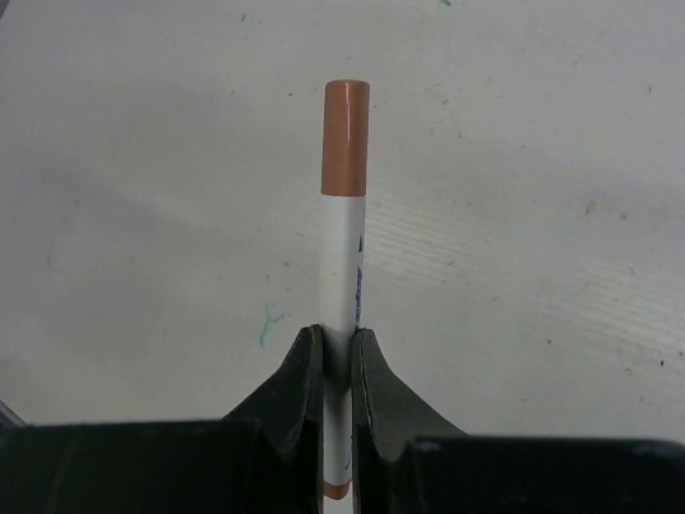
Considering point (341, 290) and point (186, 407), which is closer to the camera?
point (341, 290)

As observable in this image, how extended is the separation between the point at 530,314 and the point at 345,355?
0.14 metres

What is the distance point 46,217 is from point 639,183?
17.28 inches

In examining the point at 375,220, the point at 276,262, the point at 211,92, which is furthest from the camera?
the point at 211,92

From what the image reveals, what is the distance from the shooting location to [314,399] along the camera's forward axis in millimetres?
93

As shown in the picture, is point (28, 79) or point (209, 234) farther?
point (28, 79)

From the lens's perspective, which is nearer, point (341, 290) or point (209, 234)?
point (341, 290)

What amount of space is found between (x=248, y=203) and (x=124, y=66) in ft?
0.67

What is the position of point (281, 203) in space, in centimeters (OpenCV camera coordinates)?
(-3.9, -3.4, 32.2)

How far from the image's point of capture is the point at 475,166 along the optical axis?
0.27 meters

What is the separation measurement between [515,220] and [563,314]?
5.3cm

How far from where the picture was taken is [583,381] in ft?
0.73

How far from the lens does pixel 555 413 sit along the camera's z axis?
22.5 cm

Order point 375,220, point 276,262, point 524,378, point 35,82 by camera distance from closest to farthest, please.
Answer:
point 524,378 → point 375,220 → point 276,262 → point 35,82

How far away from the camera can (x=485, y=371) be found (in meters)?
0.24

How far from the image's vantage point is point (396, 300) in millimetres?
272

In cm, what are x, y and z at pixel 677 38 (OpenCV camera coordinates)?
(16.4, -10.6, 24.3)

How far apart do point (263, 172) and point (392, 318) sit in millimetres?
135

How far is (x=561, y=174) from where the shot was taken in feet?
0.82

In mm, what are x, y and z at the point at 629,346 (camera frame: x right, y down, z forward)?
(127, 40, 220)

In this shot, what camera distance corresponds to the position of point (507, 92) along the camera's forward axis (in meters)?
0.28

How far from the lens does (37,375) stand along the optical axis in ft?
1.26

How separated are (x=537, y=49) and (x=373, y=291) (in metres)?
0.16
